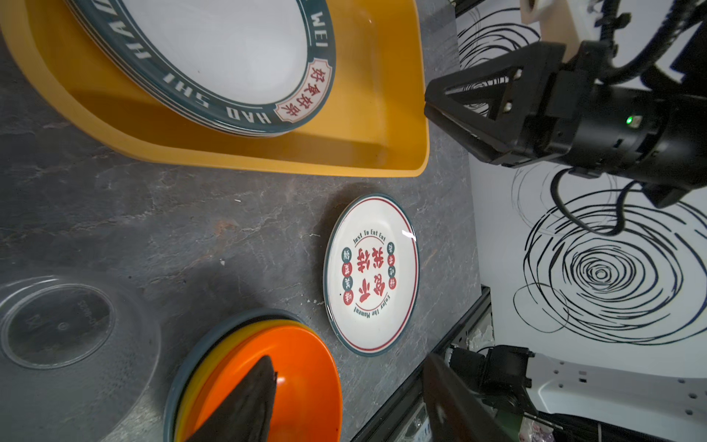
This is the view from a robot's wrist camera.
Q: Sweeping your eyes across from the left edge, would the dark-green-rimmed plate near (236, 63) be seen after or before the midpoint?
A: Before.
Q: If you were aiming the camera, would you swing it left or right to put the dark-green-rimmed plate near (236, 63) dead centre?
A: Left.
